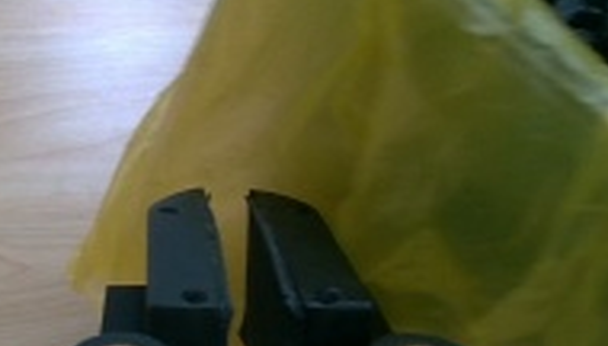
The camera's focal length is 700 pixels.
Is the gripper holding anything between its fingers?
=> No, there is a gap between the fingers and nothing appears to be gripped.
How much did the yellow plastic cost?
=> I can't tell its price from the photo.
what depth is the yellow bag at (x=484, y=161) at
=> 9.5 cm
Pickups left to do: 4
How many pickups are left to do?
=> There are 4 pickups left to do.
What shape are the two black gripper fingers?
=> Blocky, with slanted tips
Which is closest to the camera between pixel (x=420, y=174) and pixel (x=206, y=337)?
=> pixel (x=206, y=337)
